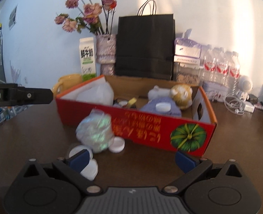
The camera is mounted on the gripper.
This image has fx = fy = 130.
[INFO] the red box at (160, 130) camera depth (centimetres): 20.4
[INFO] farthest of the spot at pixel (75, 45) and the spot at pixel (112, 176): spot at pixel (75, 45)
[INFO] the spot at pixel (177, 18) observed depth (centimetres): 49.3
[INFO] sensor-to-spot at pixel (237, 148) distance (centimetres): 20.8
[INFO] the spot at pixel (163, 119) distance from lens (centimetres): 19.3
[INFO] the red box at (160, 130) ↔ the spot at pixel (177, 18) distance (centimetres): 56.9
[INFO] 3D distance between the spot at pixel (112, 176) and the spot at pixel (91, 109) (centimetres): 12.5
